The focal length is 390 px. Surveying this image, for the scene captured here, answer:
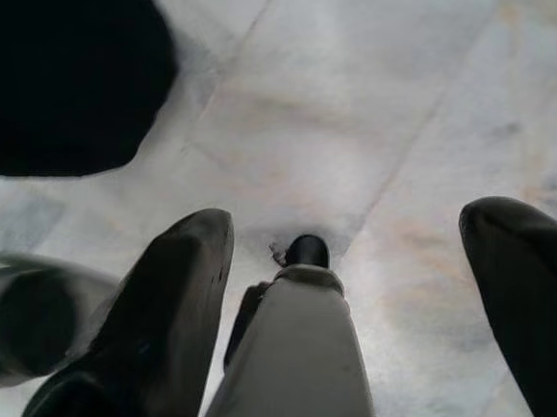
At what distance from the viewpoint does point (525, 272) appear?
72 millimetres

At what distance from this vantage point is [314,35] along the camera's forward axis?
612 millimetres

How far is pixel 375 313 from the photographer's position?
0.624 m

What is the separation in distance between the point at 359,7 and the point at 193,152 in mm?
348

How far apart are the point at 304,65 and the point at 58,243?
505 millimetres

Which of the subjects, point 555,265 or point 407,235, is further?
point 407,235

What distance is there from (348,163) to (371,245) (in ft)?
0.448

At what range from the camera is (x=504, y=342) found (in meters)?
0.082

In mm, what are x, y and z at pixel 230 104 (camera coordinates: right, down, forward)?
(-76, -168, 626)

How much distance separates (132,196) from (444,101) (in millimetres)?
527

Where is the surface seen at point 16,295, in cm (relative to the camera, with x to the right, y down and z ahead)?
(-19.2, 6.4, 28.7)

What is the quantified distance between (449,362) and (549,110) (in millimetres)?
435

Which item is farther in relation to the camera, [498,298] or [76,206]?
[76,206]

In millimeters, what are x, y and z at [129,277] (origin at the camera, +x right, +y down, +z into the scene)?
(-26, 12, 68)

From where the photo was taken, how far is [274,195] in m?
0.626

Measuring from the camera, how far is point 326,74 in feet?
2.013

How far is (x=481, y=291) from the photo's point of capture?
9.2 centimetres

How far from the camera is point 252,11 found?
617mm

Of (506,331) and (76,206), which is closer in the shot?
(506,331)

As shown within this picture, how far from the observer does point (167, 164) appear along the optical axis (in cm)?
63.7

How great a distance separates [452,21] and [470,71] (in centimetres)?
8.3
